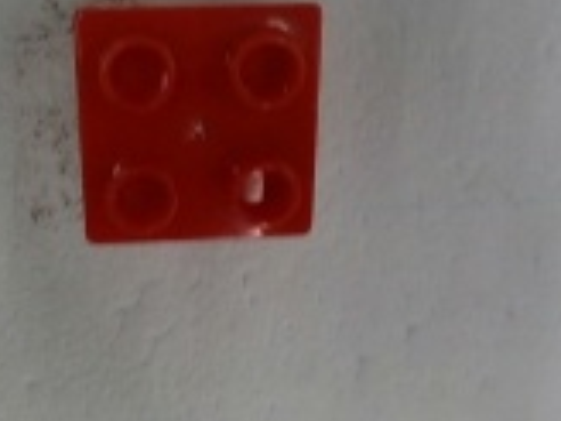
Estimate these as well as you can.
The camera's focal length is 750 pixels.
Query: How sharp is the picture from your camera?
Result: Rather soft and slightly blurry.
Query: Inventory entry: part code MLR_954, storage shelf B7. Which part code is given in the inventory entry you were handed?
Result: The part code is MLR_954.
Query: Based on this photo, what's the distance between the spot at pixel 111,254 and the spot at pixel 8,285, in meters? Reply in plain English.
Result: Measured point to point, the spot at pixel 111,254 and the spot at pixel 8,285 are 0.021 m apart.
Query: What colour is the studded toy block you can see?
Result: The studded toy block is red.
Query: From the camera, how far is the red brick near 200,121, in meters? Reply in plain English.
Result: The red brick near 200,121 sits 0.117 m from the camera.
Query: Distance of the spot at pixel 415,25 from the lens, in meters? Reply in plain English.
Result: The distance between the camera and the spot at pixel 415,25 comes out to 0.139 m.
Query: Determine the distance from the red brick near 200,121 to the spot at pixel 504,237. Report lengths in meters. Reply in plain English.
Result: The distance from the red brick near 200,121 to the spot at pixel 504,237 is 0.072 m.
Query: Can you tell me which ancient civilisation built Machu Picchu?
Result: The Inca
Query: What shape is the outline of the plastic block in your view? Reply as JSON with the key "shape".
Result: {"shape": "square"}
